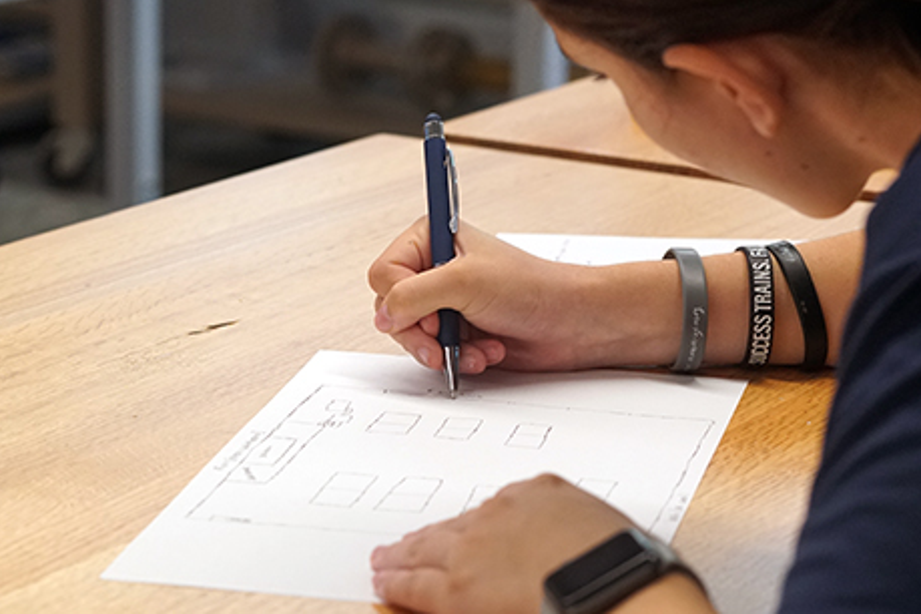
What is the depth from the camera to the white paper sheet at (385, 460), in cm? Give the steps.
Edges: (105, 576), (741, 384)
Actual span across the line of sight ≈ 30.9 cm
Apparent span = √((741 − 105)² + (576 − 384)²) = 664 px
Focal length ≈ 2770 px
Depth = focal length × actual span / apparent span = 2770 × 30.9 / 664 = 128.9 cm
